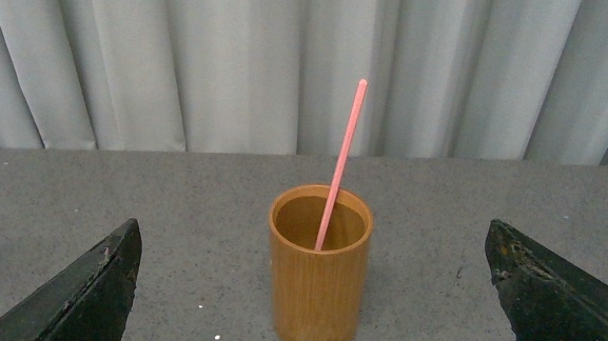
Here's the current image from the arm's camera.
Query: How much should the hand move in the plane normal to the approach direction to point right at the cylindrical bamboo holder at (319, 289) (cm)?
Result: Right: 2.9 cm, down: 19.4 cm
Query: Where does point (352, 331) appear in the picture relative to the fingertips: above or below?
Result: Below
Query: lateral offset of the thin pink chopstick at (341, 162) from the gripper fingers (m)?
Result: Right: 0.051 m
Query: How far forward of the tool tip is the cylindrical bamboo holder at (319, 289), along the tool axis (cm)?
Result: 14.4 cm
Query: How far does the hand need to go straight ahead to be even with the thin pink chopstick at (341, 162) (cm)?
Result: 22.1 cm
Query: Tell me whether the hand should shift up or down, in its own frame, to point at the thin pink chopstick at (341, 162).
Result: Down
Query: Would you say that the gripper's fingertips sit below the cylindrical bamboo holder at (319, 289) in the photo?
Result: No
